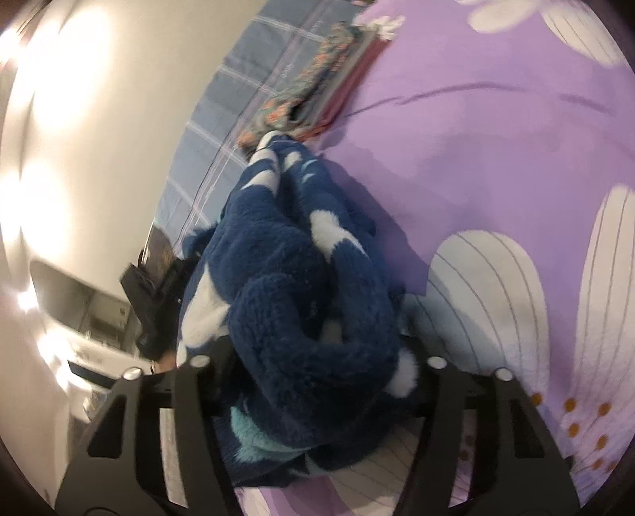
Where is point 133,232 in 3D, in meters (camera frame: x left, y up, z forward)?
(1.221, 0.134, 1.282)

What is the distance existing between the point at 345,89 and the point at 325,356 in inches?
11.78

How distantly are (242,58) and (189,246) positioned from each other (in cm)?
104.4

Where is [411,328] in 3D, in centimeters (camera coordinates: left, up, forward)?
(-4.2, -3.4, 10.2)

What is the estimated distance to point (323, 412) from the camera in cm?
6.6

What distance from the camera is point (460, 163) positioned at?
0.098 metres

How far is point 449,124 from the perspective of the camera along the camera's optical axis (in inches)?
4.19

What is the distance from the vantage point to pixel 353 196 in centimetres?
16.7

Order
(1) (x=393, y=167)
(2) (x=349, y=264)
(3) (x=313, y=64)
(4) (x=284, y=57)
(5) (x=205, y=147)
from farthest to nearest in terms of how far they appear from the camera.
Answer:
(5) (x=205, y=147), (4) (x=284, y=57), (3) (x=313, y=64), (1) (x=393, y=167), (2) (x=349, y=264)

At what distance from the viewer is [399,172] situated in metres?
0.134

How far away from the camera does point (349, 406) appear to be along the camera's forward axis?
0.068 m

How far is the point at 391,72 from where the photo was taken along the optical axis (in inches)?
6.74

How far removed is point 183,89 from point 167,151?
13.97 inches

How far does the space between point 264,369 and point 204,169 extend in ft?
3.637

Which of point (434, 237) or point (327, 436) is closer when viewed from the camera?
point (327, 436)

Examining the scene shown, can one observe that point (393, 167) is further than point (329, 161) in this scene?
No

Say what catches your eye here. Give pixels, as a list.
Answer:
- fleece garment [286, 286]

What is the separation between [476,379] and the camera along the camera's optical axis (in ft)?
0.207
